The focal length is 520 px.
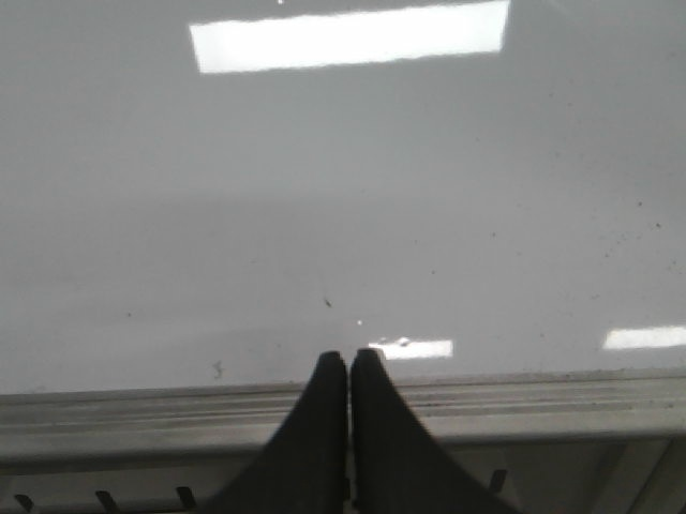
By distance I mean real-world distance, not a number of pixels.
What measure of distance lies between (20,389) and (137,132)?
8.8 cm

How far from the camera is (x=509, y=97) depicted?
0.178 m

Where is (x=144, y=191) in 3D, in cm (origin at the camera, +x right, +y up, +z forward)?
(-6.6, 1.8, 17.2)

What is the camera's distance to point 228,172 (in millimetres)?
173

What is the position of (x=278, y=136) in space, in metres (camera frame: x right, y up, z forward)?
(-0.023, 0.037, 0.175)

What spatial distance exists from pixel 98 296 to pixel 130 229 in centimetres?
2.3

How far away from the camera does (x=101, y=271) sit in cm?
16.9

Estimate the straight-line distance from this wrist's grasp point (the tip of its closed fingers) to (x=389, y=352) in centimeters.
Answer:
5.0

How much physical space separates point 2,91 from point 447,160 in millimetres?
149

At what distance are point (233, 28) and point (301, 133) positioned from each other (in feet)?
0.142

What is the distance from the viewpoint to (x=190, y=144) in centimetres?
17.4

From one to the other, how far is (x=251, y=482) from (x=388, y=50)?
150 mm

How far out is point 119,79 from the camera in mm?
176

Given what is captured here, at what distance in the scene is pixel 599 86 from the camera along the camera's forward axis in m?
0.179

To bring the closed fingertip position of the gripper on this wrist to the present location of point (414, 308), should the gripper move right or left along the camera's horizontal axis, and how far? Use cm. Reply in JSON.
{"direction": "right", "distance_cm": 2.1}

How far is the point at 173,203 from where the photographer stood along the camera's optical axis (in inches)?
6.76

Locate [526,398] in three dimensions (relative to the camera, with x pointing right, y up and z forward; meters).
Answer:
(0.056, -0.047, 0.163)

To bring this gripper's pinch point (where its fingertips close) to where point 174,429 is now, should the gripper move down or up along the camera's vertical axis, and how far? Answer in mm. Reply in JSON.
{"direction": "down", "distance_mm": 24}

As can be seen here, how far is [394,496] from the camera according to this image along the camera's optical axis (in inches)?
2.54

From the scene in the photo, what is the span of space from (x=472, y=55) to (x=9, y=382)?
7.19 inches

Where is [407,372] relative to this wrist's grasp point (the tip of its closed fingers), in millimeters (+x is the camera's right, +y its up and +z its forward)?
(18, -8, 48)

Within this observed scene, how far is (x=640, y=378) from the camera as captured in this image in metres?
0.166
